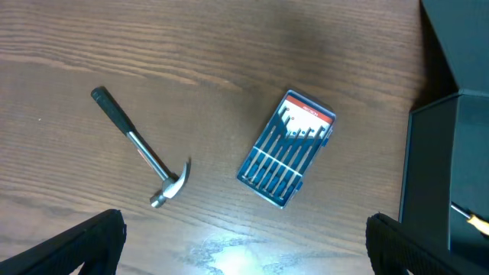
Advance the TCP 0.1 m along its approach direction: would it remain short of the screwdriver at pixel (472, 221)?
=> Yes
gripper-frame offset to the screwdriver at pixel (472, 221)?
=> 254 mm right, 133 mm down, 137 mm forward
